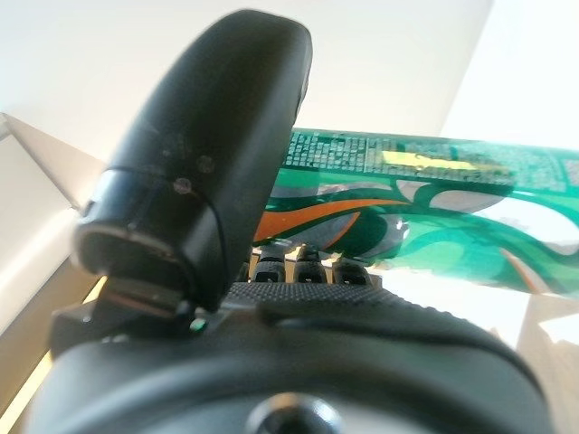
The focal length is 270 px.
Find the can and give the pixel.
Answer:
[435, 218]

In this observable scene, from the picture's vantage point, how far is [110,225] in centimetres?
5.0
